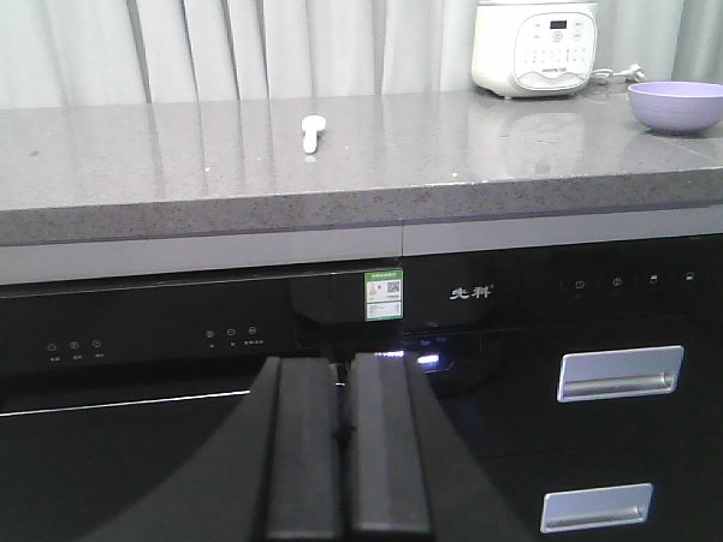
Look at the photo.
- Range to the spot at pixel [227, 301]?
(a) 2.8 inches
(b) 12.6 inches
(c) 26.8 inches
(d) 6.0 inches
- (c)
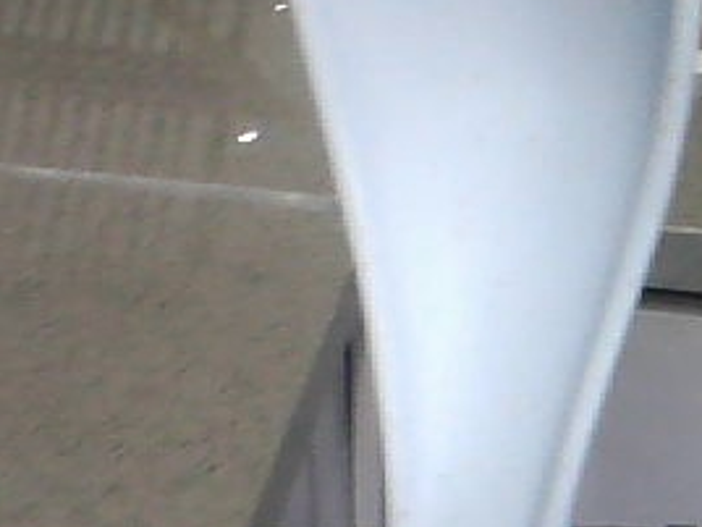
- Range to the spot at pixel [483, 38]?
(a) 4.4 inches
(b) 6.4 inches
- (a)
